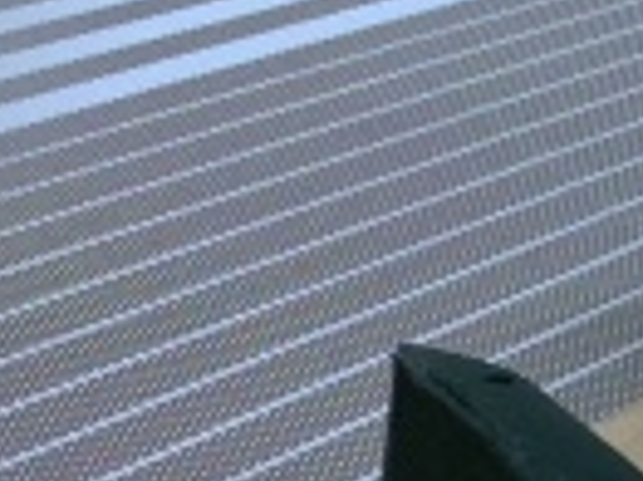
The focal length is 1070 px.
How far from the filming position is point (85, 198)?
0.276m

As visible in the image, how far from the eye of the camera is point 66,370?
0.762 feet

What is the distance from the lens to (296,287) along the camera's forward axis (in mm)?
270

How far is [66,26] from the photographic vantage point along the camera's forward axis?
0.336m

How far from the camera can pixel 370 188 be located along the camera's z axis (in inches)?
12.04

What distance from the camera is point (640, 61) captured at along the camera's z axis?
0.388 meters

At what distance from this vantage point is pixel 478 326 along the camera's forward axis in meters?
0.274

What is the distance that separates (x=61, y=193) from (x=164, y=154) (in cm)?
3.4

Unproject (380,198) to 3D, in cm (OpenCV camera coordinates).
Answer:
(1.4, -1.1, 30.4)

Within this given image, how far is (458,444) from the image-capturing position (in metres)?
0.092

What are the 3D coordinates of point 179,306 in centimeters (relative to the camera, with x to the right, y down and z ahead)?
(-3.4, 1.6, 25.6)

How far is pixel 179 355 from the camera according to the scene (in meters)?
0.243

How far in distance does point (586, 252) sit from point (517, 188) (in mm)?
27

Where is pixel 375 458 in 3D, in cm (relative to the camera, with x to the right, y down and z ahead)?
(1.1, 4.7, 23.5)
